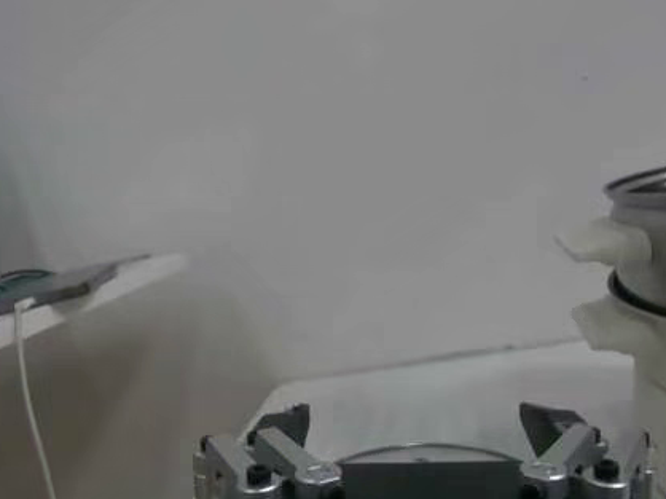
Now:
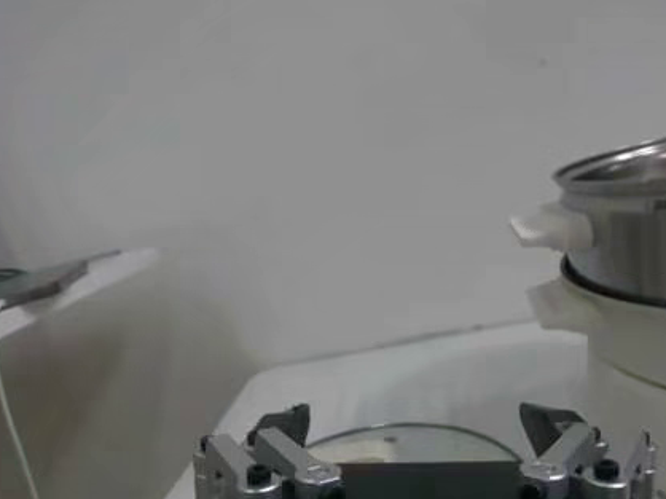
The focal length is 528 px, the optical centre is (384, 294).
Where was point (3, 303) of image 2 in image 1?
[33, 301]
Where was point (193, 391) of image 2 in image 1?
[214, 400]
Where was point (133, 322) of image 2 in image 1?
[157, 328]
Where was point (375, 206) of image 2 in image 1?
[407, 218]
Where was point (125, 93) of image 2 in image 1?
[161, 98]
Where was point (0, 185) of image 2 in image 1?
[35, 186]
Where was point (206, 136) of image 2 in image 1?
[239, 143]
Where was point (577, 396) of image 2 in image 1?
[622, 421]
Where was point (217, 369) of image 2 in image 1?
[240, 378]
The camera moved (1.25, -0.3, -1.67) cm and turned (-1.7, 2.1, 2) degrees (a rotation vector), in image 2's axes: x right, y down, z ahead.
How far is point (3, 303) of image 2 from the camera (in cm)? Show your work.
Match in image 1: (33, 301)
Lens distortion: small
Without the rotation = (33, 301) rotated by (1.7, -2.1, -2) degrees = (5, 298)
Disparity in y = 298 - 303 = -5 px, too small to triangulate
Estimated depth ~ 39.5 cm
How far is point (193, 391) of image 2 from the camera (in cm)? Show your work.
Match in image 1: (214, 400)
Lens distortion: small
Without the rotation = (214, 400) rotated by (1.7, -2.1, -2) degrees = (197, 391)
Disparity in x = 197 - 193 = 4 px, too small to triangulate
Estimated depth ~ 80.2 cm
